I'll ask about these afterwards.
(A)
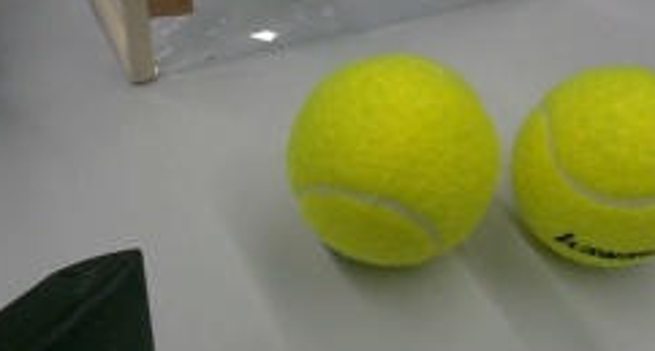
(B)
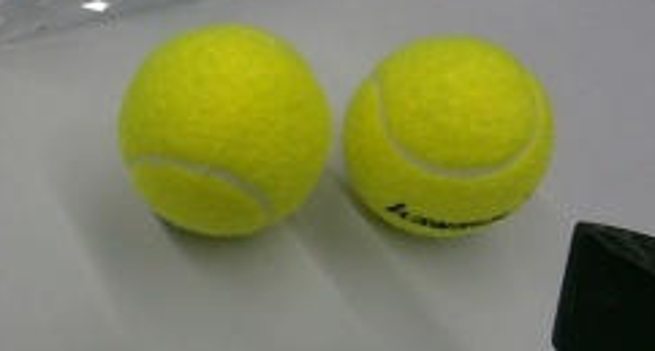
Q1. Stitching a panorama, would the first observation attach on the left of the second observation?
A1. yes

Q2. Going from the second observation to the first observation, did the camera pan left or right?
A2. left

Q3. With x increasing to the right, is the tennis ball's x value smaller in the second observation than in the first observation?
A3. yes

